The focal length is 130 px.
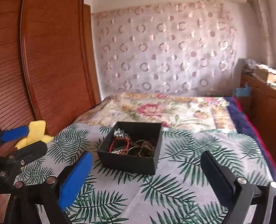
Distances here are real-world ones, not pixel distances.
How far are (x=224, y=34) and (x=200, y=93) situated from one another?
1.069 m

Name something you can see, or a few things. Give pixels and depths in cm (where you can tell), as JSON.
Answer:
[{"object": "box", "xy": [130, 162], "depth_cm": 24.3}, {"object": "bracelets", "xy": [133, 146]}]

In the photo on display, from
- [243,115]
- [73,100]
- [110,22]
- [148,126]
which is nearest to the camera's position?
[148,126]

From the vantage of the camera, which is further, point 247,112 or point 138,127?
point 247,112

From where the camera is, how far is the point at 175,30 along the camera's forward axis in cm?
166.5

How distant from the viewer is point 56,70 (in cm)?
93.1

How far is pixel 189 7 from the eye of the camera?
4.673ft

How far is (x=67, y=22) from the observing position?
0.897m

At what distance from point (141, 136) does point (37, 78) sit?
909 millimetres

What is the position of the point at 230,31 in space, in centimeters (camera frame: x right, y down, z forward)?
(136.3, -124.9, 137.3)

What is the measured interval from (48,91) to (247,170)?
3.934 feet

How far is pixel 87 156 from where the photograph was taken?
10.1cm

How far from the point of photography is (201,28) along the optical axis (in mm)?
1524

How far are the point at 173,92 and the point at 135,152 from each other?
6.385 feet

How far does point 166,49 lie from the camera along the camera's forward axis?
6.048 ft

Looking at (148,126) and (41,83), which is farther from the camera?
(41,83)

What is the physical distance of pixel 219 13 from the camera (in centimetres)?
130.5

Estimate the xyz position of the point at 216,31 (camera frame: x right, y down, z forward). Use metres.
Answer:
(1.143, -1.216, 1.457)
